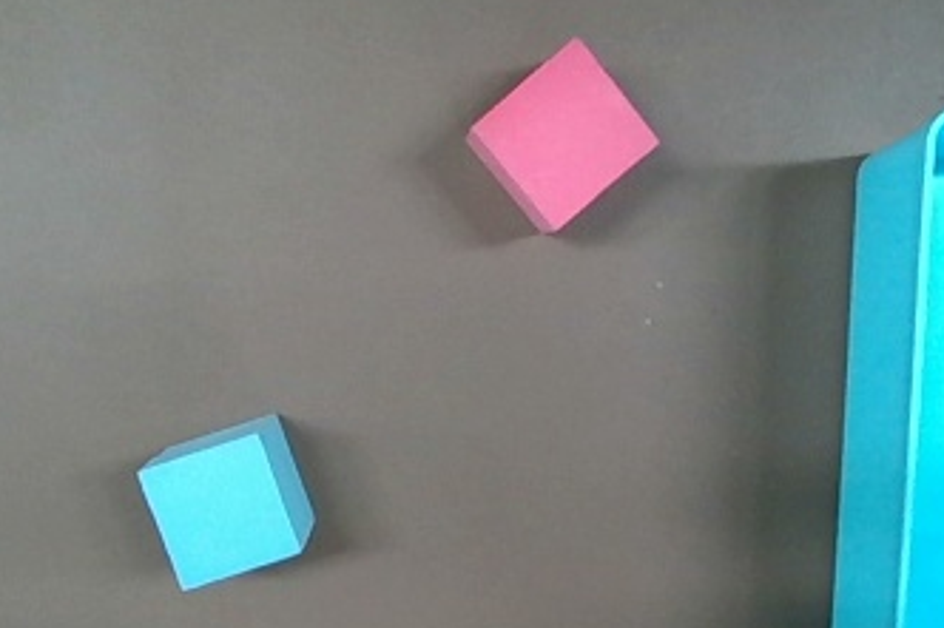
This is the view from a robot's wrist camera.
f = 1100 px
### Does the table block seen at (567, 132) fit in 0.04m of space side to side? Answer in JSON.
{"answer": false}

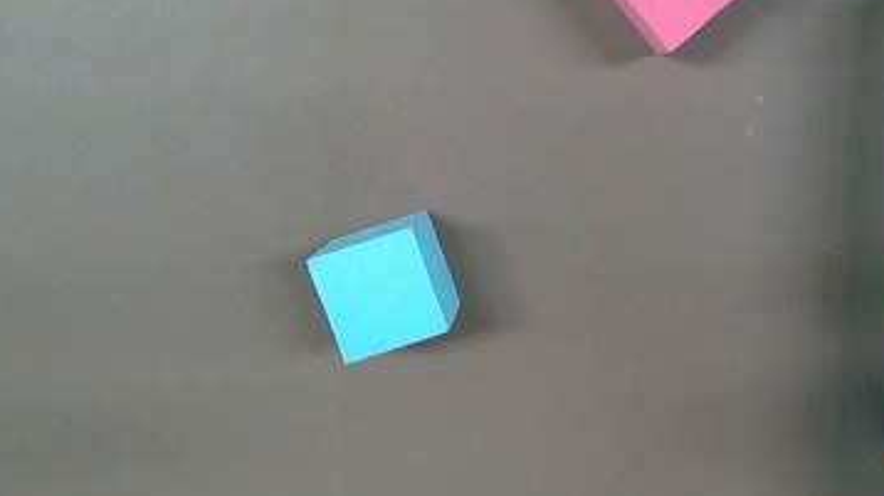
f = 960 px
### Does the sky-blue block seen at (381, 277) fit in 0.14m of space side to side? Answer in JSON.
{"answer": true}

